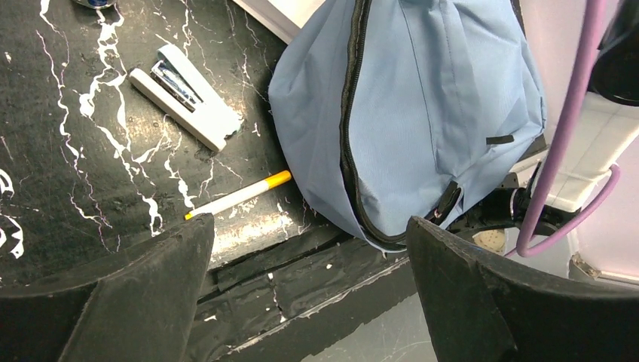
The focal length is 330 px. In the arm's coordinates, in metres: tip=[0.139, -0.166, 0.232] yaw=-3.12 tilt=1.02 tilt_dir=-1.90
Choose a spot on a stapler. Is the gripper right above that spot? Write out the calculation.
Stapler: at (184, 94)
Going straight down, the gripper lands at: (209, 210)
Error right in the image ≈ -0.031 m
Error up in the image ≈ 0.111 m
Image right, in the arm's axes = (cos(yaw), sin(yaw)) = (cos(-3.12), sin(-3.12)) = (-1.000, -0.022)
Image up, in the arm's axes = (-sin(yaw), cos(yaw)) = (0.022, -1.000)
Move = error right · image right + error up · image up = -0.031 · (-1.000, -0.022) + 0.111 · (0.022, -1.000) = (0.033, -0.110) m
Target = tip + move = (0.139, -0.166) + (0.033, -0.110) = (0.172, -0.276) m
Distance to move = √(0.033² + (-0.110)²) = 0.115 m
Lined up (within 0.02 m)? 0.115 ≥ 0.02, so no
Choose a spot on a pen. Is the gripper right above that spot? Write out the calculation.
Pen: at (237, 194)
Going straight down, the gripper lands at: (209, 210)
Error right in the image ≈ 0.028 m
Error up in the image ≈ 0.016 m
Image right, in the arm's axes = (cos(yaw), sin(yaw)) = (cos(-3.12), sin(-3.12)) = (-1.000, -0.022)
Image up, in the arm's axes = (-sin(yaw), cos(yaw)) = (0.022, -1.000)
Move = error right · image right + error up · image up = 0.028 · (-1.000, -0.022) + 0.016 · (0.022, -1.000) = (-0.028, -0.017) m
Target = tip + move = (0.139, -0.166) + (-0.028, -0.017) = (0.111, -0.183) m
Distance to move = √((-0.028)² + (-0.017)²) = 0.033 m
Lined up (within 0.02 m)? 0.033 ≥ 0.02, so no
